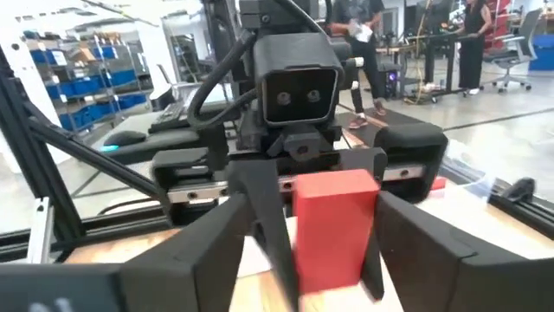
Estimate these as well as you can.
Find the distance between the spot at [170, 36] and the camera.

425.9 cm

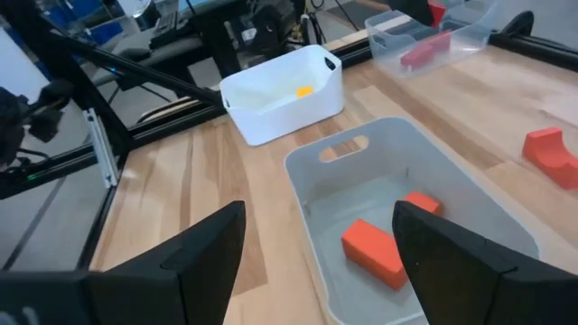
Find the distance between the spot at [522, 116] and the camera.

37.2 cm

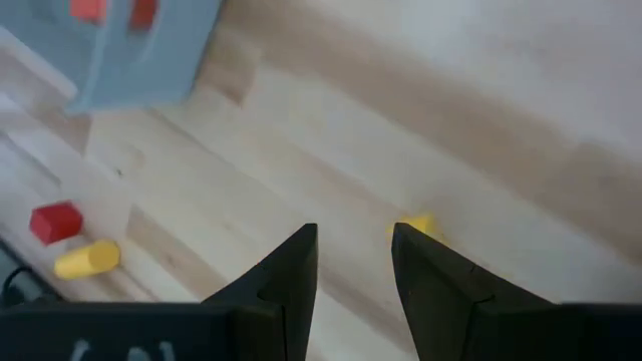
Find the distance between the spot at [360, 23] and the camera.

19.4 cm

